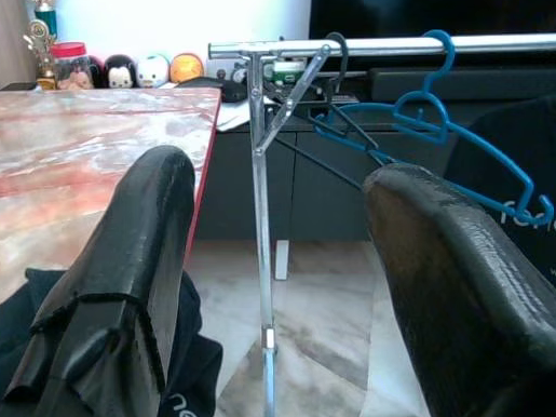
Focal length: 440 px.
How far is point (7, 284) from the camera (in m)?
0.300
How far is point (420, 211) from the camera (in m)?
0.075
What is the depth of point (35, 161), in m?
0.493
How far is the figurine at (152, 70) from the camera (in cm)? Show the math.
Physical size ≈ 9.2 cm
Endpoints: (137, 70), (168, 70)
Apparent size = 168 − 137 = 31 px
Depth = focal length × physical size ÷ apparent size = 440 × 9.2 ÷ 31 = 130.6 cm
